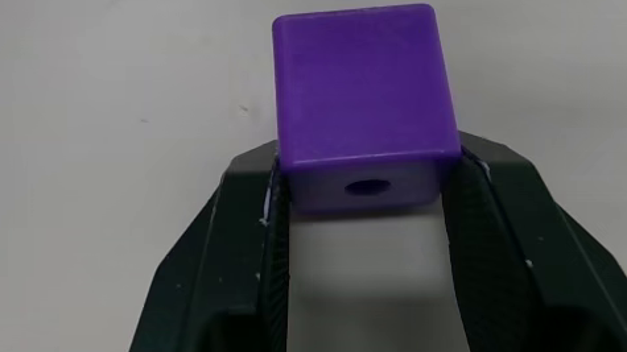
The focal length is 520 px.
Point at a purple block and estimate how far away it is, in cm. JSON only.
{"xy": [367, 127], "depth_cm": 8.0}
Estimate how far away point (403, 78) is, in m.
0.084
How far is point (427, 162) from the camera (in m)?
0.079
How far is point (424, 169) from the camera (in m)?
0.082
